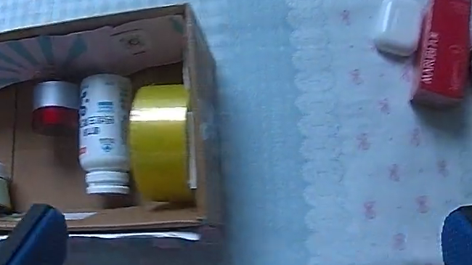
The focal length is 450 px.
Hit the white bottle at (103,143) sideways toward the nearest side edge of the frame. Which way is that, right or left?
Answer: left
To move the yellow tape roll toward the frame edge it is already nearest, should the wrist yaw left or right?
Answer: right
